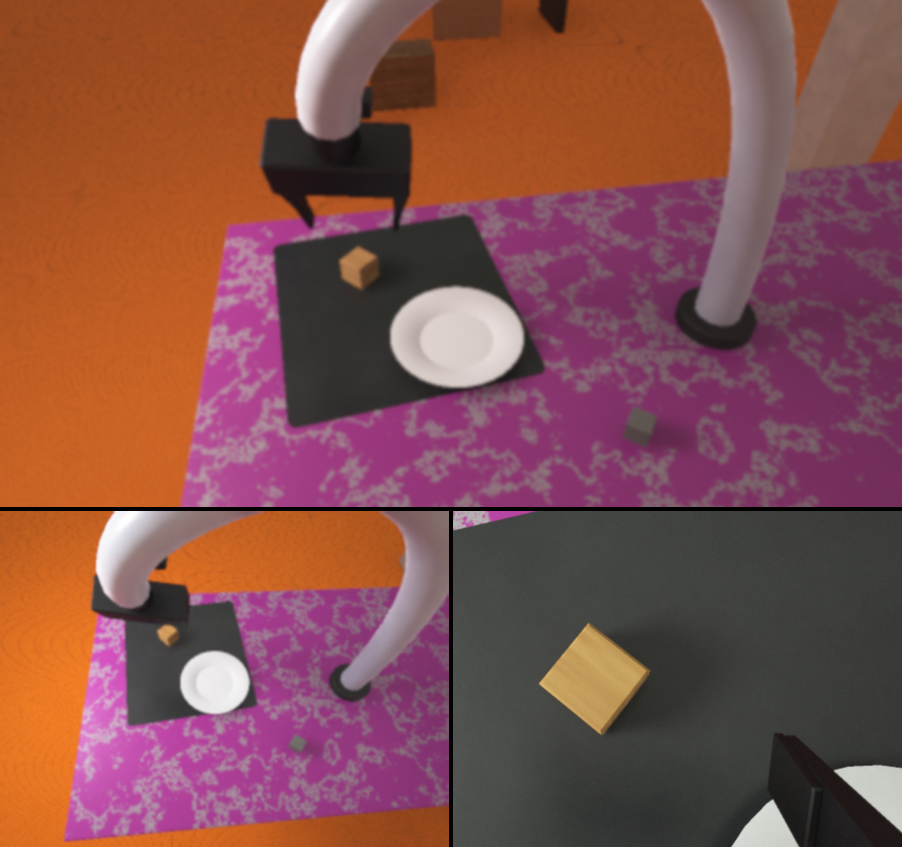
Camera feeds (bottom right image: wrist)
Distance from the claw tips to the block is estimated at 82 millimeters.
